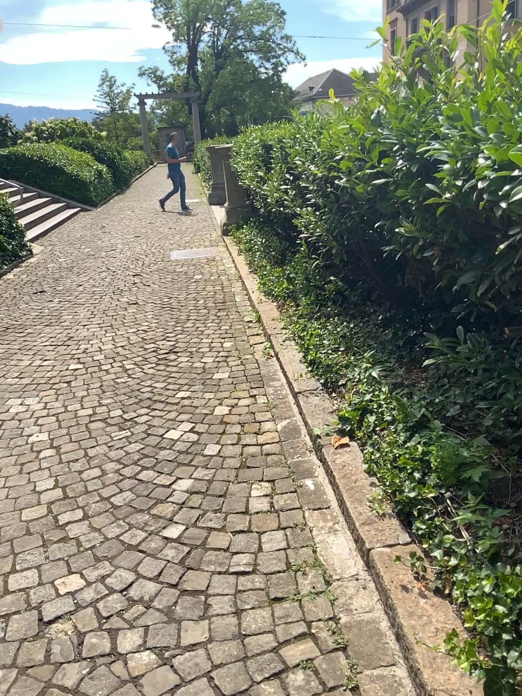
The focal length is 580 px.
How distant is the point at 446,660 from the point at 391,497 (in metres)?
0.68

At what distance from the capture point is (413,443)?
2252mm

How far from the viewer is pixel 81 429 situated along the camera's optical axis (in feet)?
10.0

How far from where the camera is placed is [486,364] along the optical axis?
6.74 feet

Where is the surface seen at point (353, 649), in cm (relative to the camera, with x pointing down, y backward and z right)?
(87, -163, 26)

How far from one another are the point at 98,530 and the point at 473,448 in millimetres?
1452

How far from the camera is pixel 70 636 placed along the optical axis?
69.4 inches

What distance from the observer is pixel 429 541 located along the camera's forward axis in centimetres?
182

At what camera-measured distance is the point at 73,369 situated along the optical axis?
3.89 metres

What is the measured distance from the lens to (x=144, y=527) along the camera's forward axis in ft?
7.38

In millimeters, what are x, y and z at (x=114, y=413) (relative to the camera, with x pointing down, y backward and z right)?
(406, -3219, -811)

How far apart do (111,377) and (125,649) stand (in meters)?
2.21

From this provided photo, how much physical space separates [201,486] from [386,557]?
36.2 inches

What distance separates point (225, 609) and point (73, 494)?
38.7 inches

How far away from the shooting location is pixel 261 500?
7.75 ft

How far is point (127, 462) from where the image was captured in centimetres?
273

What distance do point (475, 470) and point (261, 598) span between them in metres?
0.85

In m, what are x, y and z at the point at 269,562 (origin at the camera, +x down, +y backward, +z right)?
(0.78, -2.02, 0.03)
